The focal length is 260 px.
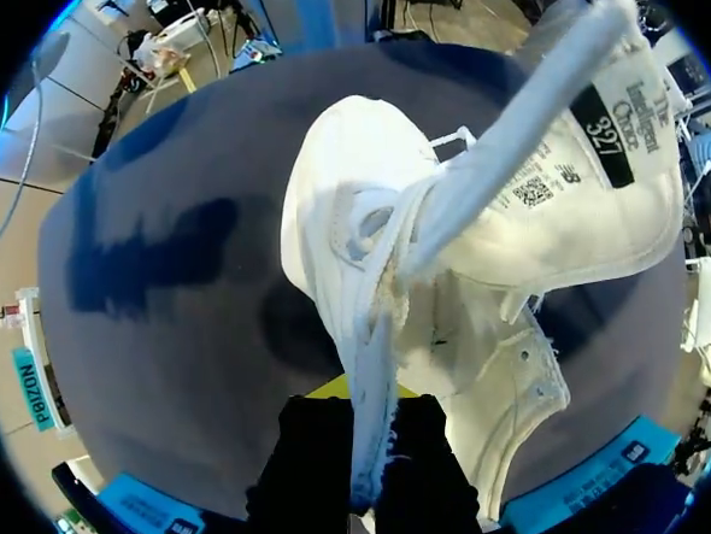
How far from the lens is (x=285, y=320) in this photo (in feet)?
0.723

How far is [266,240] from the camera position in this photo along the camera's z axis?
0.731 ft

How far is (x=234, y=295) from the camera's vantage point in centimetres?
22.4

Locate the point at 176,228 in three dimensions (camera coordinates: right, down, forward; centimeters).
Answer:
(-19.8, -4.4, 22.9)

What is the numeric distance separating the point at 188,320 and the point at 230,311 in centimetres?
6.0

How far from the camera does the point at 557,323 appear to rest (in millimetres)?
206

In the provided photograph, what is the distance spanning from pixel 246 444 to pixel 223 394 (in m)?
0.067

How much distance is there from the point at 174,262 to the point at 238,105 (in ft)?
0.624

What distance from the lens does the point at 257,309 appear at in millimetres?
222

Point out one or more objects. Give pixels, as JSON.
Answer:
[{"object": "shoe", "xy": [378, 219]}]

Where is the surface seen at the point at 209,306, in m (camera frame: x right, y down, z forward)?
(-0.148, 0.039, 0.225)

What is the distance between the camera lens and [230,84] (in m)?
0.229

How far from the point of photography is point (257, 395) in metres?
0.221

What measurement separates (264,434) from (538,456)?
0.350 metres

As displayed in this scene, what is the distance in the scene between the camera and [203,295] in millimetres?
226
